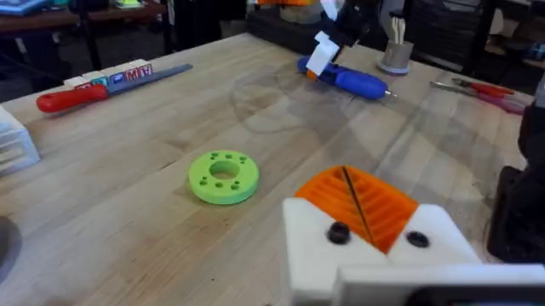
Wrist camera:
nearest to cam (the screwdriver at (362,84)|the green disc)	the green disc
true width of the green disc	85 mm
